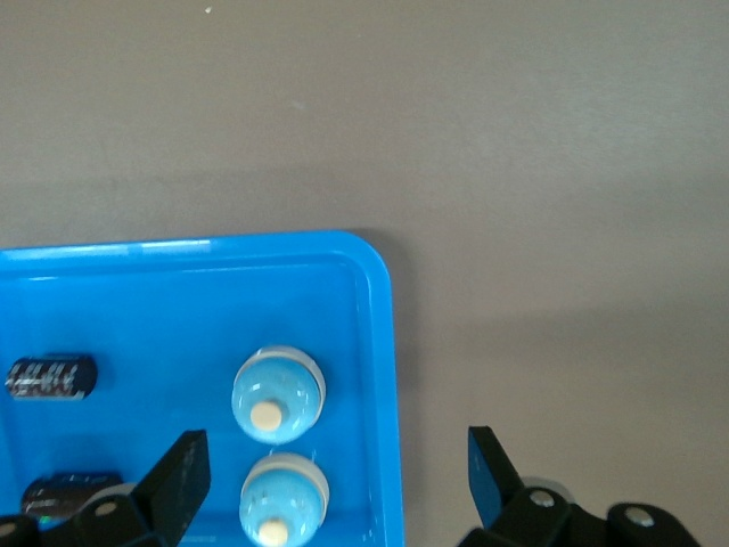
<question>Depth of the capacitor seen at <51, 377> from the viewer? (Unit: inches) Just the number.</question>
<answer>11.7</answer>
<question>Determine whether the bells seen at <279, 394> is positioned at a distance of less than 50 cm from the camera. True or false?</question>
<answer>true</answer>
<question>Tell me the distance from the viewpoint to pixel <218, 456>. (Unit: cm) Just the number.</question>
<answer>33.4</answer>
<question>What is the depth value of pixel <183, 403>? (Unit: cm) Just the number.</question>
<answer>32.7</answer>
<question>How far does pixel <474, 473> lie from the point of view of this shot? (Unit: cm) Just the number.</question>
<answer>13.9</answer>
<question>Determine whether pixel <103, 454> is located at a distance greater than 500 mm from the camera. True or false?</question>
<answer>false</answer>
